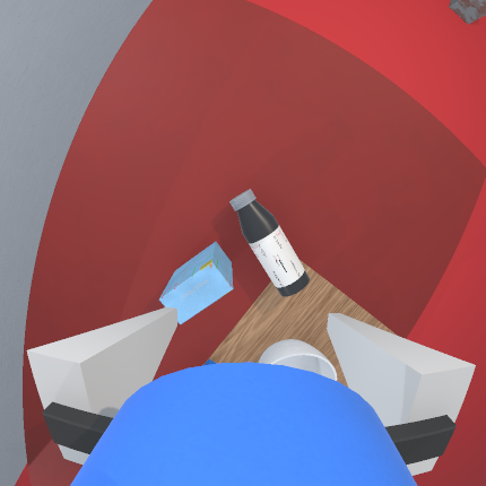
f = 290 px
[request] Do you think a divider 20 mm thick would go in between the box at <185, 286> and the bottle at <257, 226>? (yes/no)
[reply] yes
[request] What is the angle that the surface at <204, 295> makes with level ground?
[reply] 0°
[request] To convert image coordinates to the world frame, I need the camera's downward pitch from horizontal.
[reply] 78°
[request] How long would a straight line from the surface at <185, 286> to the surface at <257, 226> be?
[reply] 109 mm
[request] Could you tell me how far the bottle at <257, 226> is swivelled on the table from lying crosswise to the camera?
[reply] 58°
